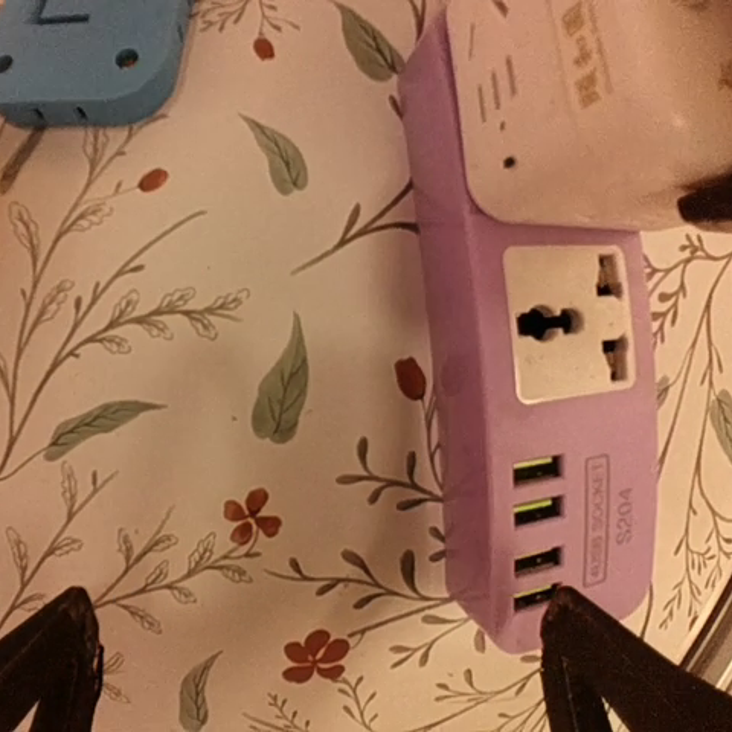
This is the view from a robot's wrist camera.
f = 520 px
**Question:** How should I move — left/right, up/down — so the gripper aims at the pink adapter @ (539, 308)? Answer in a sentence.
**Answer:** The move is 47 millimeters right and 52 millimeters up.

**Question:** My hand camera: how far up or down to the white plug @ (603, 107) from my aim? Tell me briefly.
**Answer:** Target offset 93 millimeters up.

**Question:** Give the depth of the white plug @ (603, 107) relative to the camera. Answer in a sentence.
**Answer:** Its depth is about 53 millimeters.

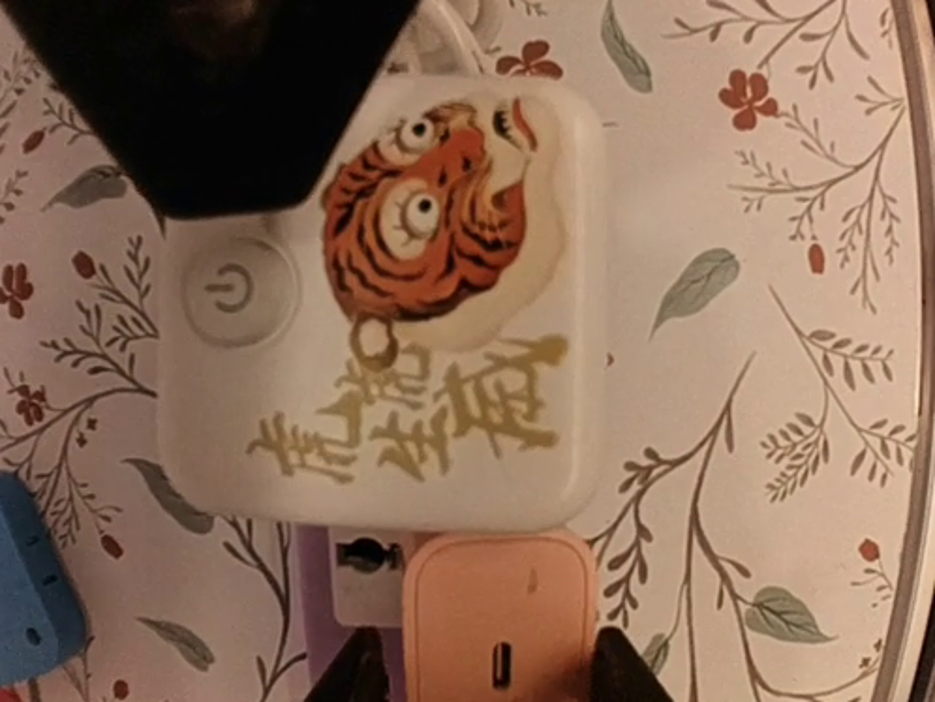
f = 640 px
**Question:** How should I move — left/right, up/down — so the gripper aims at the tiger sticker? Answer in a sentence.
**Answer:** The move is 5 millimeters left and 68 millimeters up.

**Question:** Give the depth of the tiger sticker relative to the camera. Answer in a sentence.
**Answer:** Its depth is about 71 millimeters.

